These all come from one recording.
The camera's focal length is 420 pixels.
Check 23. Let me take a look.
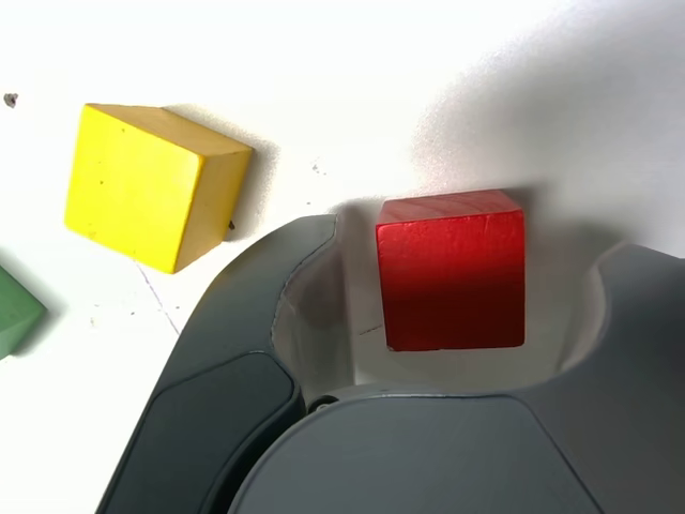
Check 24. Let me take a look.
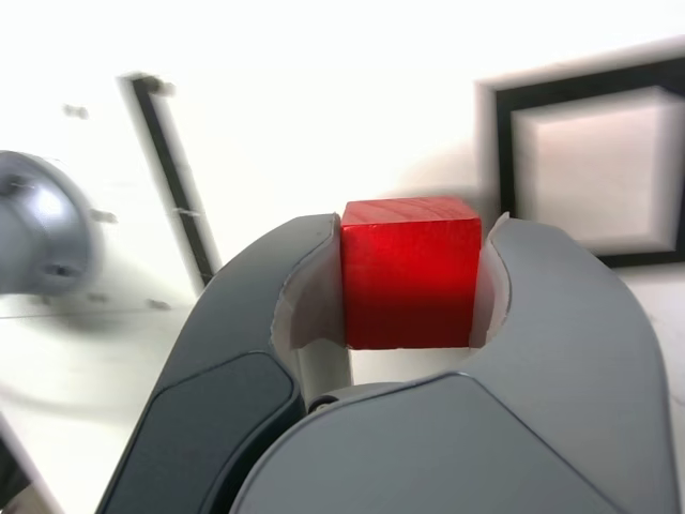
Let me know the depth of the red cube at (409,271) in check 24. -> approx. 11.2 centimetres
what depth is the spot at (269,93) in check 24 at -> approx. 21.9 centimetres
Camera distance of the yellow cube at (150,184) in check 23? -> approx. 12.3 centimetres
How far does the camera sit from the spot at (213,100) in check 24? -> approx. 22.8 centimetres
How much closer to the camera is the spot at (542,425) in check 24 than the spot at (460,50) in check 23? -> 7.8 centimetres
